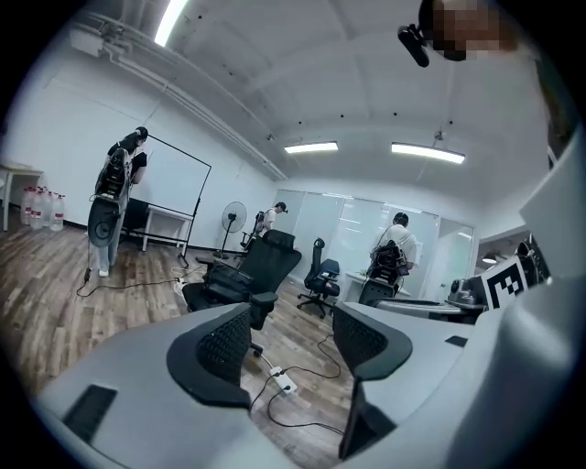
### camera to the point at (246, 226) longer than camera to the point at (322, 314)? Reply YES or NO.
YES

### Which has the larger depth value, the bag at (224, 275) or the chair at (275, 257)? Answer in a sentence.
I think the chair.

### Which is nearer to us in this shot, the point at (288, 129) or the point at (192, 259)? Tell me briefly.
Looks like the point at (192, 259).

### When you look at this picture and think about how far things are from the camera, which would you say is nearer, the point at (351, 137) or the point at (301, 217)? Answer in a sentence.
That would be the point at (351, 137).

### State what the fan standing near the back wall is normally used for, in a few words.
Moving air to cool people

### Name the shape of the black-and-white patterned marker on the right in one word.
Square

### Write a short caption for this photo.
People working in a bright office room

